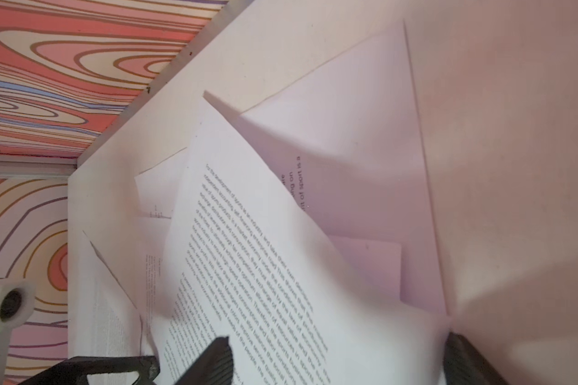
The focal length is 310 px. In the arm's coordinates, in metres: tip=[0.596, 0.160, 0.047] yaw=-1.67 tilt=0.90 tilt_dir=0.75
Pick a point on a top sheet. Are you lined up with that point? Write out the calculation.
Top sheet: pixel (282, 284)
Spot straight below the gripper: (381, 327)
Gap right in the image: about -0.057 m
Gap up in the image: about 0.006 m
Image right, in the arm's axes = (cos(yaw), sin(yaw)) = (cos(-1.67), sin(-1.67)) = (-0.099, -0.995)
Image up, in the arm's axes = (-sin(yaw), cos(yaw)) = (0.995, -0.099)
Move = gap right * image right + gap up * image up = -0.057 * (-0.099, -0.995) + 0.006 * (0.995, -0.099) = (0.012, 0.056) m
Target = tip + move = (0.596, 0.160) + (0.012, 0.056) = (0.608, 0.216) m
Distance to move = sqrt(0.012^2 + 0.056^2) = 0.057 m
Lined up (within 0.02 m)? 0.057 >= 0.02, so no
